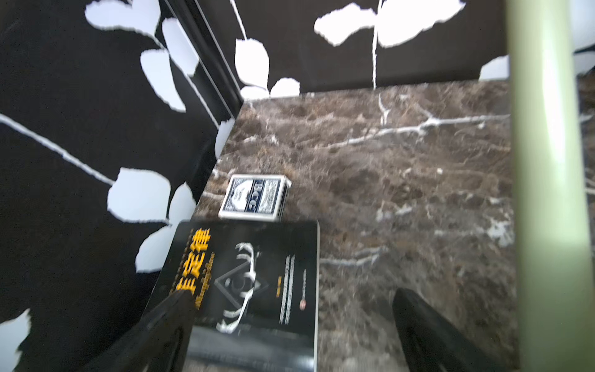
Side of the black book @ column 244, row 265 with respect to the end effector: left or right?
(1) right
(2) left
2
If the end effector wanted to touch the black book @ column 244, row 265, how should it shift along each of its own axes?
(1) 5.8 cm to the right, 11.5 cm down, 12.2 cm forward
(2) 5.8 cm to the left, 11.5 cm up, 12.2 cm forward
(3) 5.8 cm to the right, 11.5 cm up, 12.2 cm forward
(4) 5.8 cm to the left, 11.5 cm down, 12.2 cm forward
4
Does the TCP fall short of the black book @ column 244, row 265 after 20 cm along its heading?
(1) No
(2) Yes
1
